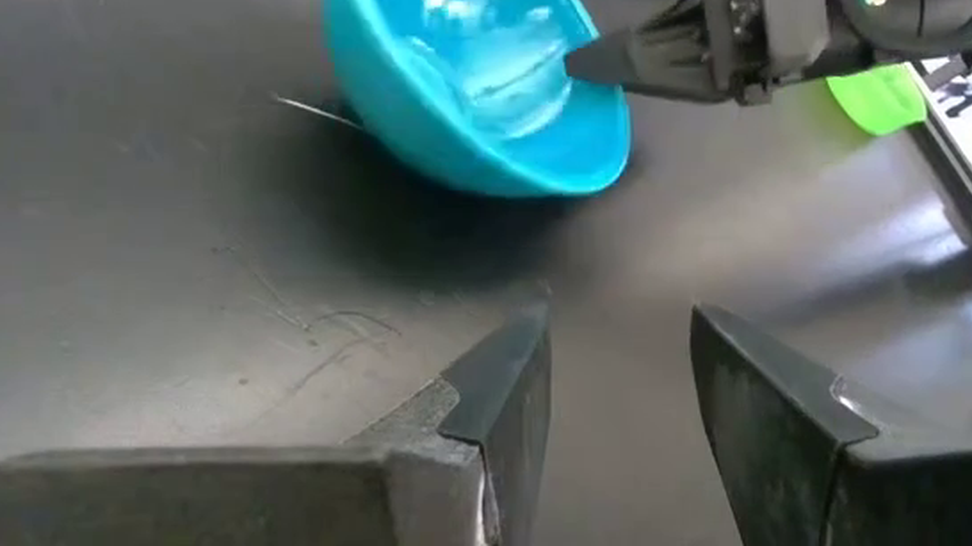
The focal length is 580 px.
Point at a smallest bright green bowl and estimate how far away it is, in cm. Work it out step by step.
Pixel: (876, 95)
Endpoints: (842, 109), (921, 92)
Size in pixels = √((921 − 842)² + (109 − 92)²) = 81 px
Real size ≈ 7.2 cm
Distance = focal length × real size / size in pixels = 580 × 7.2 / 81 = 51.6 cm
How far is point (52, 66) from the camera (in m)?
0.20
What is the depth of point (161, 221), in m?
0.19
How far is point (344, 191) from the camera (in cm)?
23.4
